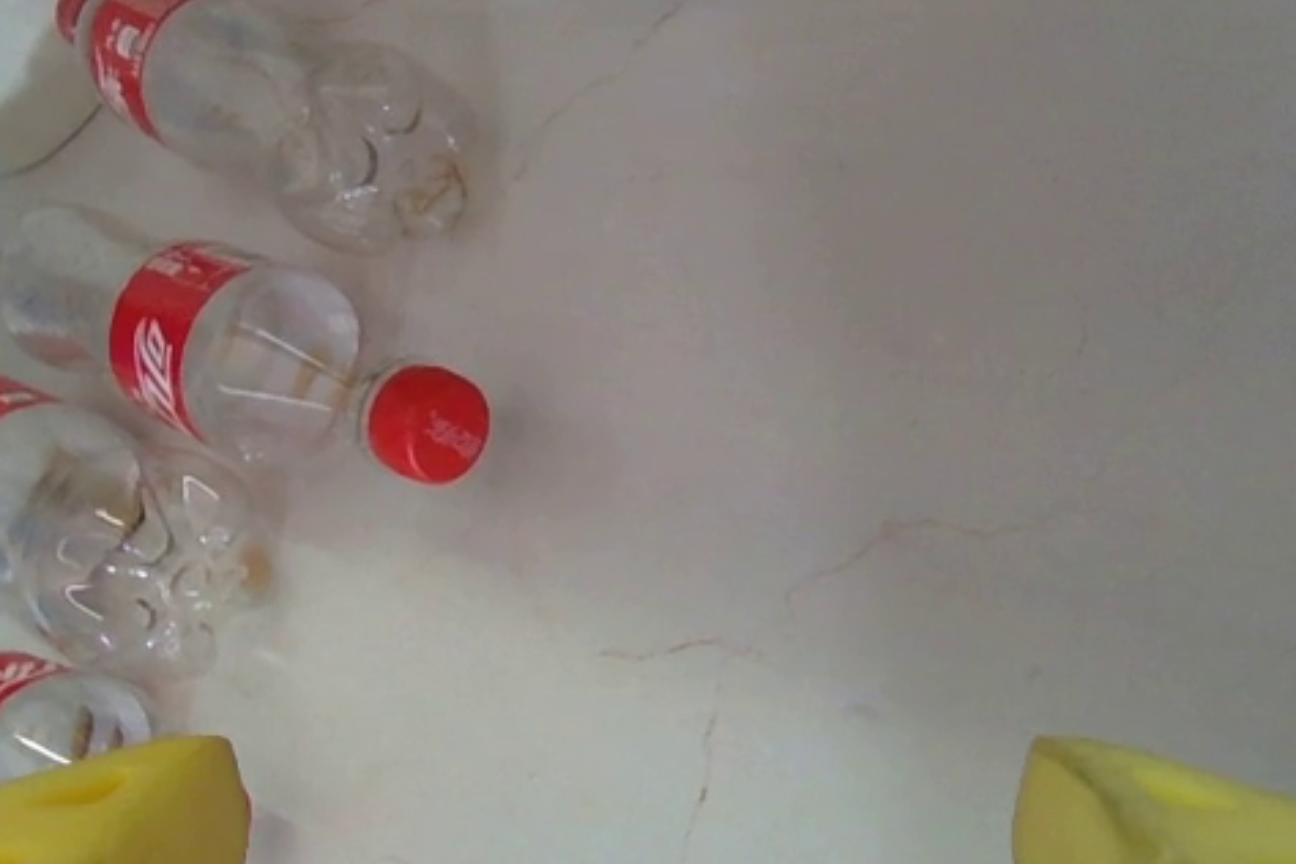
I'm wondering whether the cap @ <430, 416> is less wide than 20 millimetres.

No.

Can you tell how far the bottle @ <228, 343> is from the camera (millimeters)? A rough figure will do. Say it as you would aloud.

Three hundred five millimetres.

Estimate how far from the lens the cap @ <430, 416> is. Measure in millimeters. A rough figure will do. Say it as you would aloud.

Two hundred seventy-two millimetres.

